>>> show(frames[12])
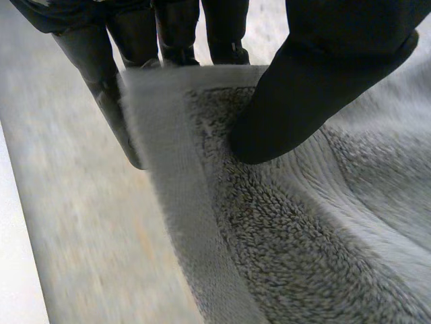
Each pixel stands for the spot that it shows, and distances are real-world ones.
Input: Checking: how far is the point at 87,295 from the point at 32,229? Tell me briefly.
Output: 21.0 cm
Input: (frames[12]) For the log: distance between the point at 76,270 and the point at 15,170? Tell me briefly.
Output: 31.7 cm or so.
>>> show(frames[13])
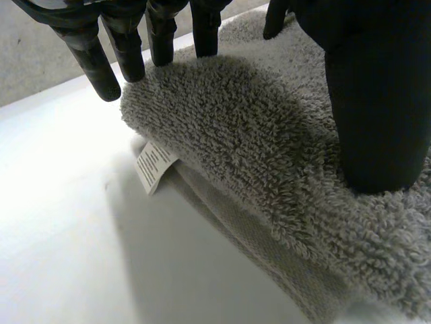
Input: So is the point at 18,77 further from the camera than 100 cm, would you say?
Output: Nope.
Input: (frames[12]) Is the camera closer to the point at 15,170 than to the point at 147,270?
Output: Nope.
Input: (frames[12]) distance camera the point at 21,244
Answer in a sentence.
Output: Its depth is about 57.1 cm.
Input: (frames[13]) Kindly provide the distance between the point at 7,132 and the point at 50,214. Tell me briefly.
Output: Somewhere around 26.2 cm.
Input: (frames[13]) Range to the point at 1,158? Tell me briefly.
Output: About 36.9 cm.
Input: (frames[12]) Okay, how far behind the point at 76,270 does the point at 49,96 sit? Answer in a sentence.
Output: Depth difference is 19.2 cm.
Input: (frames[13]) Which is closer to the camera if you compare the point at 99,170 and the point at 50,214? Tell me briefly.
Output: Closer: the point at 50,214
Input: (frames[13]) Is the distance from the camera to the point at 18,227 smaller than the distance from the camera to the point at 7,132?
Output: Yep.
